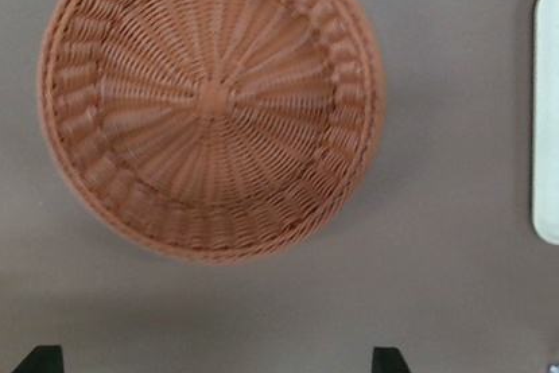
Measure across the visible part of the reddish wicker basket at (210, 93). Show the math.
Physical size ≈ 28.4 cm
Edges: (41, 89), (383, 89)
Size in pixels = 383 - 41 = 342 px
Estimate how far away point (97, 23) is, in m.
0.444
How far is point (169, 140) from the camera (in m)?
0.497
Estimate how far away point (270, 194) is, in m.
0.504
